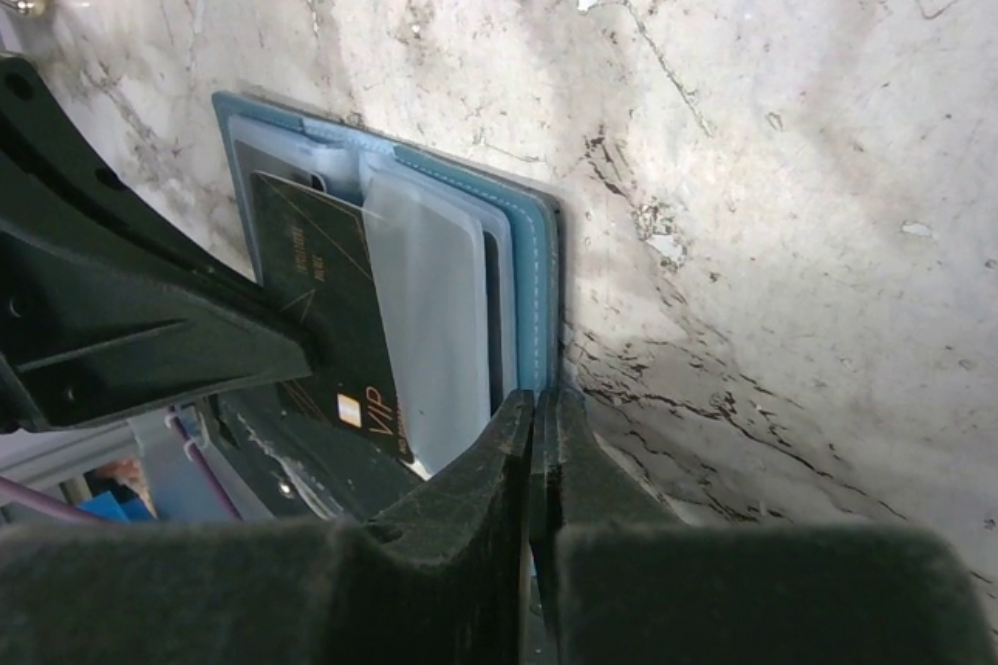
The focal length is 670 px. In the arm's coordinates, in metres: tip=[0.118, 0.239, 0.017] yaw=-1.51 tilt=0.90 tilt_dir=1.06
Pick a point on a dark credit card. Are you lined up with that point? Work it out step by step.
Dark credit card: at (317, 279)
Spot straight below the gripper: (564, 392)
Error right in the picture ≈ -0.086 m
Error up in the picture ≈ 0.008 m
Picture right, in the arm's axes = (cos(yaw), sin(yaw)) = (cos(-1.51), sin(-1.51)) = (0.061, -0.998)
Picture up, in the arm's axes = (-sin(yaw), cos(yaw)) = (0.998, 0.061)
Move = error right × picture right + error up × picture up = -0.086 × (0.061, -0.998) + 0.008 × (0.998, 0.061) = (0.003, 0.086) m
Goal = tip + move = (0.118, 0.239) + (0.003, 0.086) = (0.121, 0.325) m
Length of the move = √(0.003² + 0.086²) = 0.086 m
Lined up (within 0.02 m)? 0.086 ≥ 0.02, so no
